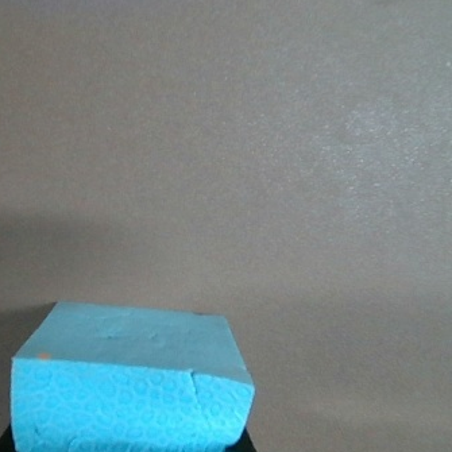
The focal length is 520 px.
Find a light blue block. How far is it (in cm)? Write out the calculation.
Location: (131, 400)
Endpoints: (14, 428), (242, 431)
Apparent size = √((242 − 14)² + (431 − 428)²) = 228 px
Physical size ≈ 5.4 cm
Depth = focal length × physical size / apparent size = 520 × 5.4 / 228 = 12.3 cm
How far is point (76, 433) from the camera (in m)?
0.122
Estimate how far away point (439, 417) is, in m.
0.188
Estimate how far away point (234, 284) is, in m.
0.184
